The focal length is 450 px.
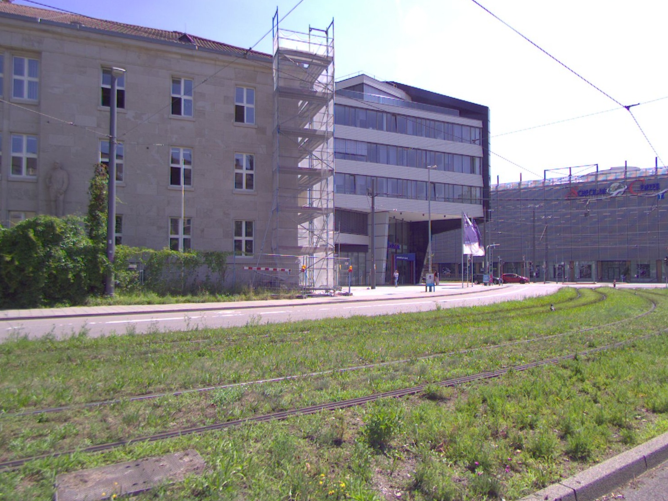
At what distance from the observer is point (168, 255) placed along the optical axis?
888 inches

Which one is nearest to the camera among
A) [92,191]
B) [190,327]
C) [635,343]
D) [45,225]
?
[635,343]

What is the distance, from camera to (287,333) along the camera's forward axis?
31.6 ft

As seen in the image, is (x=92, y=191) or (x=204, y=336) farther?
(x=92, y=191)

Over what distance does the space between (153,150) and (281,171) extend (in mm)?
6650

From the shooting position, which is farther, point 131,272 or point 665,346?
point 131,272

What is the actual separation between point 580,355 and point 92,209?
18123 mm

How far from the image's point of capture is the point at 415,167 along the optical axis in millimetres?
53680

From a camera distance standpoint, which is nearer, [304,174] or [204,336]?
[204,336]

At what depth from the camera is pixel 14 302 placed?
50.8 feet

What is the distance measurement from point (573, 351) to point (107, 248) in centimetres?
1618

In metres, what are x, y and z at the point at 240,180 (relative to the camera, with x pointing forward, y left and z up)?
(24.29, 5.03, 3.59)

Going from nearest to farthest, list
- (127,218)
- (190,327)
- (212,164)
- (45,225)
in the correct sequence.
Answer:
(190,327), (45,225), (127,218), (212,164)

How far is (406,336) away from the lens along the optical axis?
896cm

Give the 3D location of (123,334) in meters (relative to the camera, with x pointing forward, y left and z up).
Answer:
(9.10, 4.29, -1.64)

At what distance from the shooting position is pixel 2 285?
15.6 m

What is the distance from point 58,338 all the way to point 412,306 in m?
12.6

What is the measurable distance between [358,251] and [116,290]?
37887 mm

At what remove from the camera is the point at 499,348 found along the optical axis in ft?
26.1

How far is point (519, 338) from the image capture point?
9268mm

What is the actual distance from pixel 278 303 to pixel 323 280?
5356mm

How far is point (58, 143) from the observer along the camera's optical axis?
21085 mm

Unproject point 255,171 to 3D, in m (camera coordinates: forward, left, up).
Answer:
(24.45, 4.25, 4.10)
